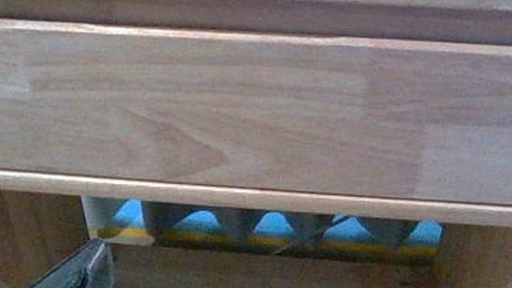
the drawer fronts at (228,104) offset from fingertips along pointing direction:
30.2 centimeters
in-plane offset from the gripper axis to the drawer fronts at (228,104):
Left: 4.9 centimeters, down: 11.3 centimeters
